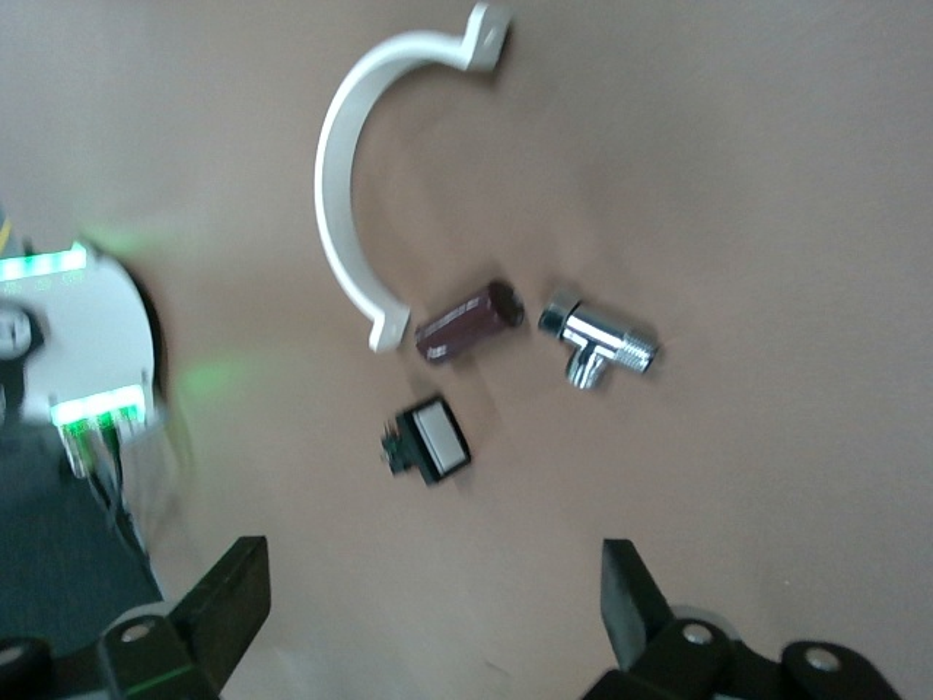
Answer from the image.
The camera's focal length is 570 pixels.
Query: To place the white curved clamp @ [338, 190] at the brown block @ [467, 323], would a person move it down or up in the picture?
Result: down
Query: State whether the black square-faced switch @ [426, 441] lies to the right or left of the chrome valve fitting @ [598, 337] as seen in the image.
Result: left
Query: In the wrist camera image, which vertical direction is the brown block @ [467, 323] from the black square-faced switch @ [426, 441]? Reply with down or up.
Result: up
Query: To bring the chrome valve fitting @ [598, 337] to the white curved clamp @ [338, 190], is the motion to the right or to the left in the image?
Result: left
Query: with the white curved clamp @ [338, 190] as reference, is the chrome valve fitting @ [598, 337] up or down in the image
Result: down
